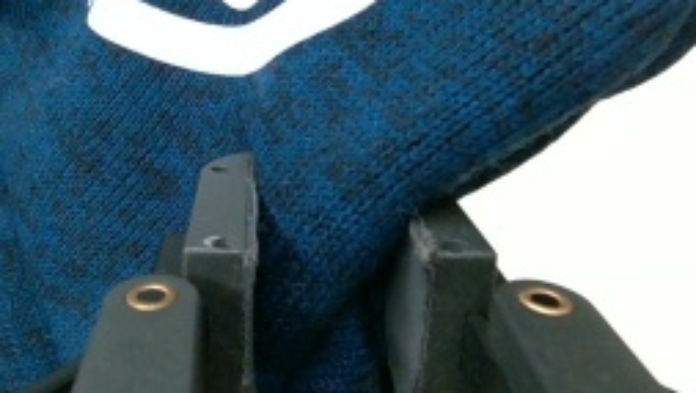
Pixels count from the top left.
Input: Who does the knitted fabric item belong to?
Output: I can't tell from the photo who owns it.
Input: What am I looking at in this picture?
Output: It's a close view of two dark gripper fingers against a piece of blue knitted fabric that has part of a white design on it, with a bright white area at the right.
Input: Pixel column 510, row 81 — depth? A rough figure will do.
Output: 73 mm
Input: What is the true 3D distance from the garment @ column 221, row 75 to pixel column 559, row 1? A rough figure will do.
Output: 53 mm
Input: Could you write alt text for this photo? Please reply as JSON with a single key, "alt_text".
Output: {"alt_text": "Close-up of a dark gripper's two jaws against blue knitted fabric with a white printed shape, beside a plain white background."}
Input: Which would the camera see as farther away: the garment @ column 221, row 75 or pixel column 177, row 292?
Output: the garment @ column 221, row 75
